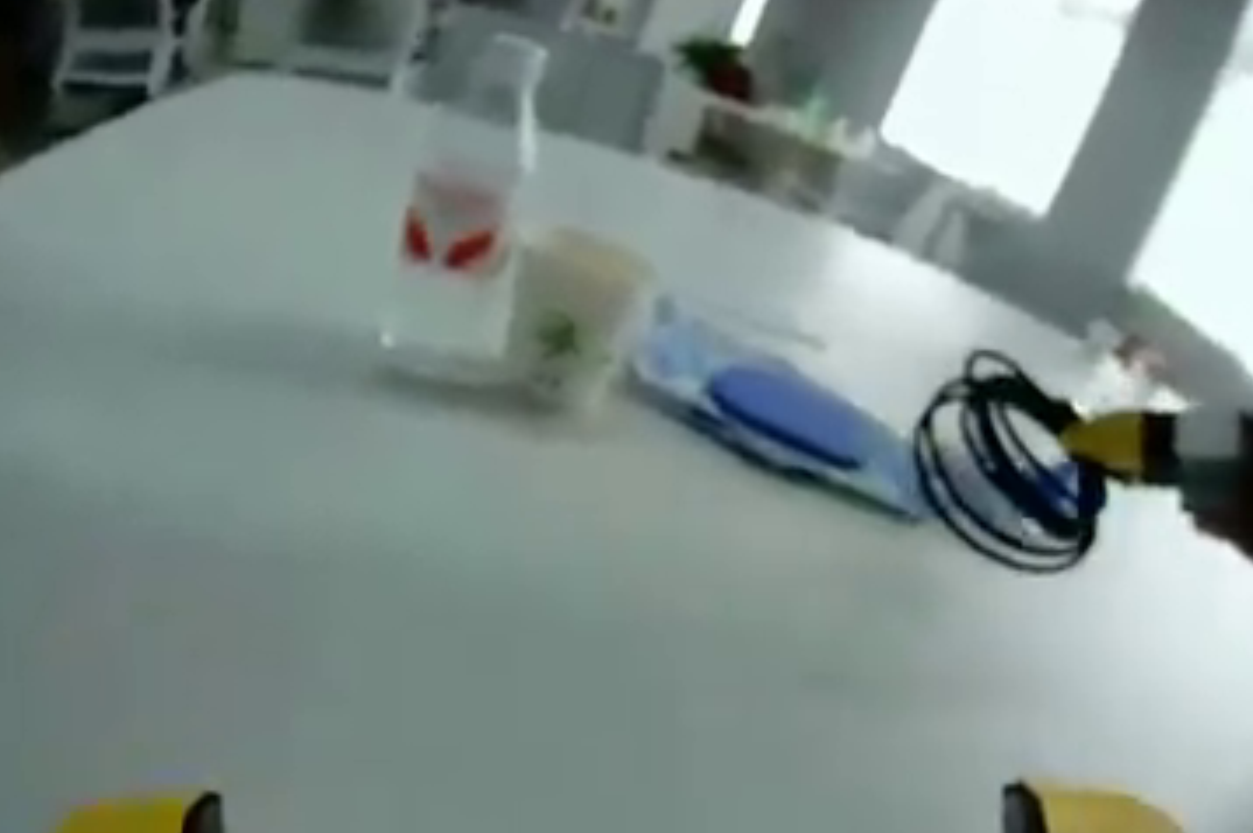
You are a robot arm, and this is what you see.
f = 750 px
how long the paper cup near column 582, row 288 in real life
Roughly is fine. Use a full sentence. Tip to tip, the paper cup near column 582, row 288 measures about 4 in.
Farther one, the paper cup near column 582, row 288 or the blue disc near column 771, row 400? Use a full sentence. Between the blue disc near column 771, row 400 and the paper cup near column 582, row 288, the one that lies farther from the camera is the blue disc.
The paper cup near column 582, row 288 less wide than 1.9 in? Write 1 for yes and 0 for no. 0
